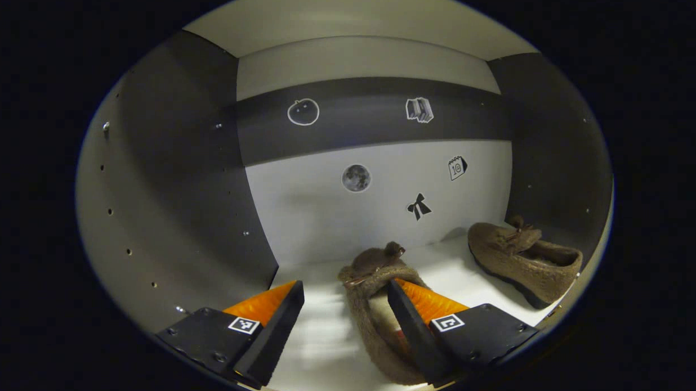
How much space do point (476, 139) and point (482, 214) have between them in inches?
6.39

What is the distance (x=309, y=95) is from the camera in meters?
0.22

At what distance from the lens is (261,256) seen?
9.52 inches

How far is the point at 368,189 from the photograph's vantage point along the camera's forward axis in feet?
0.85

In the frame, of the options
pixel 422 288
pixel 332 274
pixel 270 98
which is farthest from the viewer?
pixel 332 274

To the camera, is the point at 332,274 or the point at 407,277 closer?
the point at 407,277

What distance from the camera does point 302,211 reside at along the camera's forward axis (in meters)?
0.26

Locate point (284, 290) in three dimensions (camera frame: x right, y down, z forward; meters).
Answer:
(-0.049, 0.084, 0.116)

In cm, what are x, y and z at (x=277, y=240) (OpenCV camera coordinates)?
(-11.8, 8.5, 27.6)

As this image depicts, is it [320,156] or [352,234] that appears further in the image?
[352,234]

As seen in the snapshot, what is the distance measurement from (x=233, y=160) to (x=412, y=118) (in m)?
0.27

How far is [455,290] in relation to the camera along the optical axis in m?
0.18

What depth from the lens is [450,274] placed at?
216 millimetres

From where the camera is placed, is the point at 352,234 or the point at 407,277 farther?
the point at 352,234

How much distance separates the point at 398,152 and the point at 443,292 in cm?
23.4

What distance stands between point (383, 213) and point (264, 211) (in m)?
0.19

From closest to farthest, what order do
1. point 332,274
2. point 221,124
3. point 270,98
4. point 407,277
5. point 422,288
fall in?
point 422,288 < point 407,277 < point 221,124 < point 270,98 < point 332,274

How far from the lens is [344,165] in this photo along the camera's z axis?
0.813 feet

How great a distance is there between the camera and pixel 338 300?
205 mm

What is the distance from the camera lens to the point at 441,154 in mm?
248

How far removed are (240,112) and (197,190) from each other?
163 millimetres

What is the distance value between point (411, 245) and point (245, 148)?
0.32m

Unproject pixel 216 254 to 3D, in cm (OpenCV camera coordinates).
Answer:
(-13.9, 7.0, 14.3)
